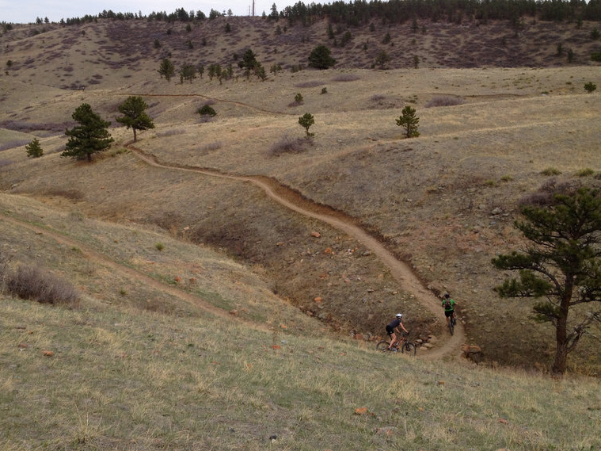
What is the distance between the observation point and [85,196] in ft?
126

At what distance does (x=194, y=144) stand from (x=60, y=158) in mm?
15288

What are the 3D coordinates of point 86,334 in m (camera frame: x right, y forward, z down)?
(-4.90, 10.17, 2.49)

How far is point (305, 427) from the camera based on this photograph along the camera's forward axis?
7.15 meters

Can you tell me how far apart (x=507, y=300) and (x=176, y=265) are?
1511 cm

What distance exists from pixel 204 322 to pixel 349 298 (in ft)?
26.2

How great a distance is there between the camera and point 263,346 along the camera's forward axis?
40.5 ft

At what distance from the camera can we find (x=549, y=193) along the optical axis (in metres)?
23.9

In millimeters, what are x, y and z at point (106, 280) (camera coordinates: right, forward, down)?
(-7593, 17371, 2139)

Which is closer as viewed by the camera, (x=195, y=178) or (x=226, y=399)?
(x=226, y=399)

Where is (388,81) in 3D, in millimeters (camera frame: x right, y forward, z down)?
(13389, 67659, -21941)

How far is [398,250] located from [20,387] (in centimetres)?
1893

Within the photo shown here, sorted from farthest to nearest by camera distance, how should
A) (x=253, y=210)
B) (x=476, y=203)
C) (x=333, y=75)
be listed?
(x=333, y=75) → (x=253, y=210) → (x=476, y=203)

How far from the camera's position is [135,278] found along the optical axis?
730 inches

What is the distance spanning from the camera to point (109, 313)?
13.1 meters

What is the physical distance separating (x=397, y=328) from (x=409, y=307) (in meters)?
2.83

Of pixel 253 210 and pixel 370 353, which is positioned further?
pixel 253 210

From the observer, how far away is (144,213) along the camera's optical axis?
33158mm

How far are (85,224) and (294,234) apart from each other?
1190cm

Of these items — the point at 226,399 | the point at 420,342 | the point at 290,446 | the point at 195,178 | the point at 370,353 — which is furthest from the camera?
the point at 195,178

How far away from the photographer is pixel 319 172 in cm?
3266

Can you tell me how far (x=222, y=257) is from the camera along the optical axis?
1042 inches

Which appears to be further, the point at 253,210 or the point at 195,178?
the point at 195,178
